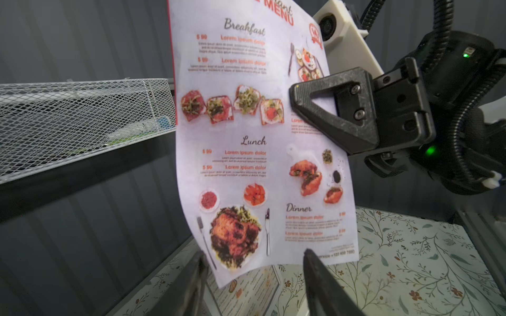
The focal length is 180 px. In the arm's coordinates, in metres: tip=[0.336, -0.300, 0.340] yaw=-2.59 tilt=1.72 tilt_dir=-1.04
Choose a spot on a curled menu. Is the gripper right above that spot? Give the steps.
Curled menu: pixel (264, 179)
Where the gripper would land: below the picture
Error right in the picture ≈ 0.011 m
Error up in the picture ≈ 0.037 m
Picture right, in the arm's axes = (cos(yaw), sin(yaw)) = (cos(-2.59), sin(-2.59)) = (-0.852, -0.524)
Picture up, in the arm's axes = (-sin(yaw), cos(yaw)) = (0.524, -0.852)
Move = error right × picture right + error up × picture up = 0.011 × (-0.852, -0.524) + 0.037 × (0.524, -0.852) = (0.010, -0.037) m
Target = tip + move = (0.336, -0.300) + (0.010, -0.037) = (0.346, -0.337) m
Length of the move = √(0.010² + (-0.037)²) = 0.038 m
Lined up (within 0.02 m)? 0.038 ≥ 0.02, so no
